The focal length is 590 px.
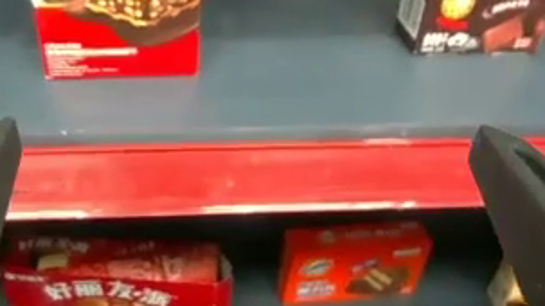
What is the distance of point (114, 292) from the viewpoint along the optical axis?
62.1 centimetres

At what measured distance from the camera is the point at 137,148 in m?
0.31

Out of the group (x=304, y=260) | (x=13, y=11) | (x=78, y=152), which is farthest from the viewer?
(x=304, y=260)

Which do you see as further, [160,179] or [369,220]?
[369,220]

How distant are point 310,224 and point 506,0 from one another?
0.38m

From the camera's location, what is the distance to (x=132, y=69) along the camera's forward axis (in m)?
0.36

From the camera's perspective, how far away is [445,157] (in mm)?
354

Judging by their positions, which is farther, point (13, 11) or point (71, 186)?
point (13, 11)

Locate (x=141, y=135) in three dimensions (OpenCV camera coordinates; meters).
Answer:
(-0.072, -0.010, 0.320)

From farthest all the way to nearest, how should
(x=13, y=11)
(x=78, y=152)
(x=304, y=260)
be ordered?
1. (x=304, y=260)
2. (x=13, y=11)
3. (x=78, y=152)

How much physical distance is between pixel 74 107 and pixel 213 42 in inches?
4.56

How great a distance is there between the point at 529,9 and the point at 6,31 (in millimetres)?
360

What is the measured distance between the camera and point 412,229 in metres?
0.72

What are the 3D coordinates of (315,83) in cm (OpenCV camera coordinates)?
(2.7, -4.4, 37.7)

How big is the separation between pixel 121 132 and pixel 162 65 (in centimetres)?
6.3

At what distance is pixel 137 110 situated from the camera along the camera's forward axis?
0.34m

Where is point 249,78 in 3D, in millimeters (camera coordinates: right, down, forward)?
(-15, -47, 376)

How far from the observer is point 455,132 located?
359mm

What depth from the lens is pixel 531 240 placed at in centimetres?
10.8

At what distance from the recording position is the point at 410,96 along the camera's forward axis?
37.7 cm

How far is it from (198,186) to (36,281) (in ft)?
1.23

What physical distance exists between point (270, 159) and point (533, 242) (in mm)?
228

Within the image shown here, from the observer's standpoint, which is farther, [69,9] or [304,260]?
[304,260]
